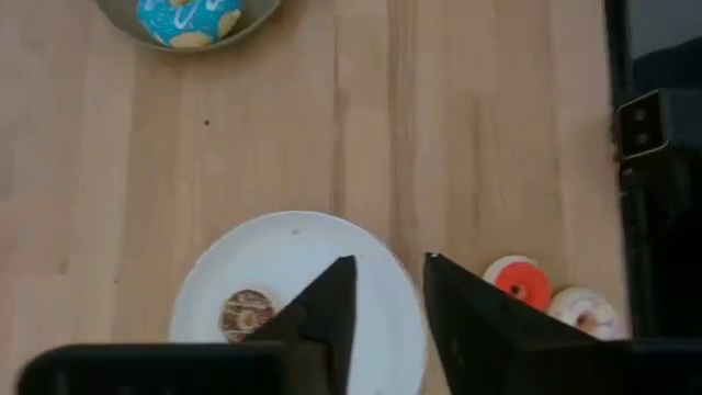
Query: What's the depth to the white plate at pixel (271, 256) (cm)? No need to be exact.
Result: 30 cm from the camera.
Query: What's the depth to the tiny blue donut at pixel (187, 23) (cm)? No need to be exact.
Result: 31 cm from the camera.
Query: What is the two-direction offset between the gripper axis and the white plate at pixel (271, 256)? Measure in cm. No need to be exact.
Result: Move 8 cm to the left and 9 cm down.
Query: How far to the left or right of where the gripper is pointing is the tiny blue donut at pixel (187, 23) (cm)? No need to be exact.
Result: It comes to 16 cm to the left.
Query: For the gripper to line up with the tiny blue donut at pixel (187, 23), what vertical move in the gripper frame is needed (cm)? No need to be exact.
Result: Should be 10 cm up.
